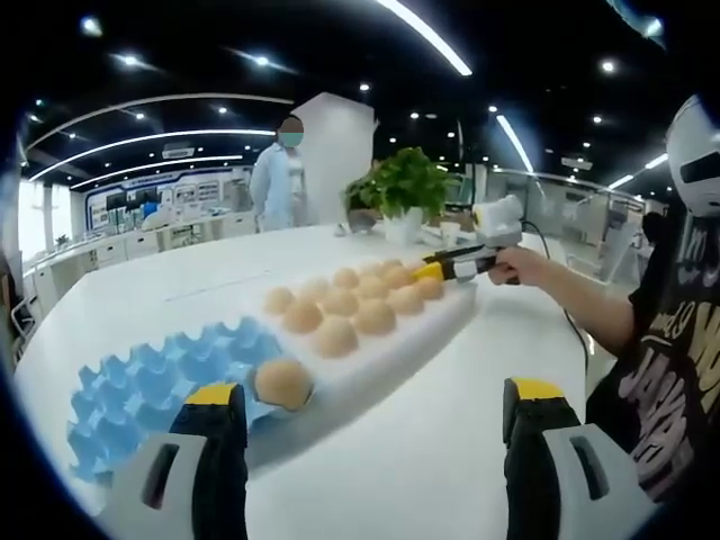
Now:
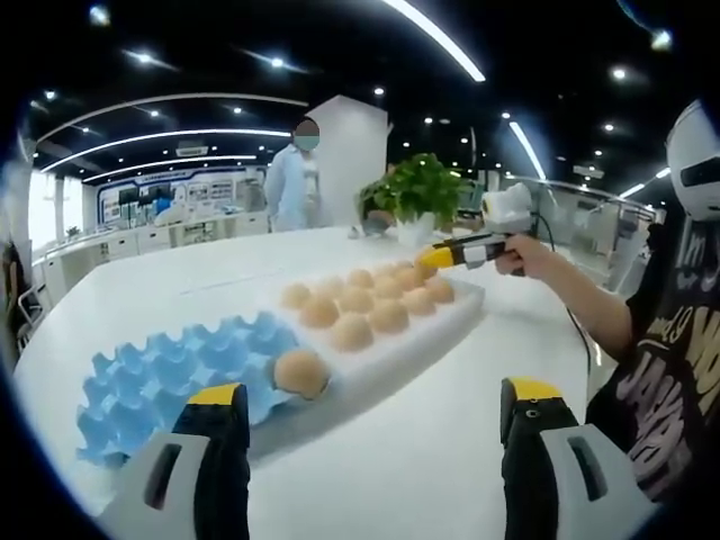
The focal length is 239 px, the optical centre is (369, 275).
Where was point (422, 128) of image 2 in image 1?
[408, 124]
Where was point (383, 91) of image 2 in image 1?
[368, 87]
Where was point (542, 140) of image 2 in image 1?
[530, 133]
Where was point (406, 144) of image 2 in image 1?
[393, 140]
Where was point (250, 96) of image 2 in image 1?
[236, 95]
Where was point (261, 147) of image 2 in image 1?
[247, 147]
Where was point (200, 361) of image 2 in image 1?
[181, 373]
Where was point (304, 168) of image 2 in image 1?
[289, 166]
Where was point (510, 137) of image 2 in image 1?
[497, 131]
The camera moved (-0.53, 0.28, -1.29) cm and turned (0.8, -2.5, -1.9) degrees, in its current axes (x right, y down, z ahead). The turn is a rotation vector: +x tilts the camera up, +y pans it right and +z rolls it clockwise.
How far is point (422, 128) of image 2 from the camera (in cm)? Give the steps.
In image 1: (408, 124)
Lens distortion: too large to triangulate
Depth ≈ 392.3 cm
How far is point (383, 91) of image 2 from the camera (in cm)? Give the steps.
In image 1: (368, 87)
Lens distortion: too large to triangulate
Depth ≈ 299.6 cm
